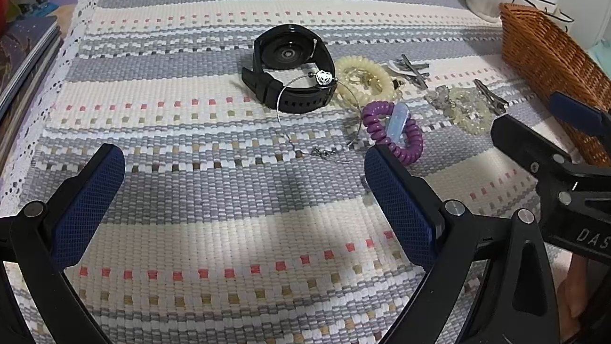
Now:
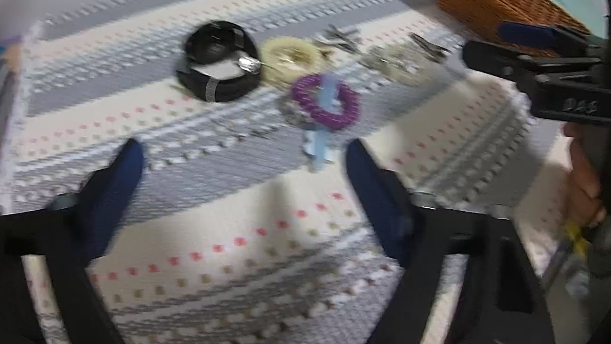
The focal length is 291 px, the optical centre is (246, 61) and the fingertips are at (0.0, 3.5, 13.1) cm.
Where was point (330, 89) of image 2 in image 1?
[400, 121]
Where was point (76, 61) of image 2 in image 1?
[132, 35]
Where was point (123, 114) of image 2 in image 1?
[174, 101]
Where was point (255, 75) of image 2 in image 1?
[325, 90]
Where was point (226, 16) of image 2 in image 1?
[299, 23]
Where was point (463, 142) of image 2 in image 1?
[509, 201]
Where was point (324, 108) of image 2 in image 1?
[392, 139]
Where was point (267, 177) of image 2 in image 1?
[320, 201]
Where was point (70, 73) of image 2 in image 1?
[123, 46]
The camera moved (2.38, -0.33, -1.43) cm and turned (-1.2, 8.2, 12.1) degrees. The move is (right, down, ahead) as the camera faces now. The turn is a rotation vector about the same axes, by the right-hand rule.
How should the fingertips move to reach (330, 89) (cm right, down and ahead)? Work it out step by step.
In image 1: (400, 121)
Lens distortion: too large to triangulate
Depth ≈ 20.7 cm
Right of the camera ≈ 6.2 cm
Down from the camera ≈ 2.1 cm
Offset = (right, down, depth) - fingertips = (6.2, 2.1, 20.7) - (0.0, 3.5, 13.1) = (6.2, -1.4, 7.6) cm
Would the fingertips close on that exact spot? no
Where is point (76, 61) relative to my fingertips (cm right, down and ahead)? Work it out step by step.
In image 1: (132, 35)
Lens distortion: too large to triangulate
Depth ≈ 27.0 cm
Right of the camera ≈ -18.0 cm
Down from the camera ≈ 0.1 cm
Offset = (right, down, depth) - fingertips = (-18.0, 0.1, 27.0) - (0.0, 3.5, 13.1) = (-18.0, -3.4, 13.9) cm
Would the fingertips close on that exact spot? no
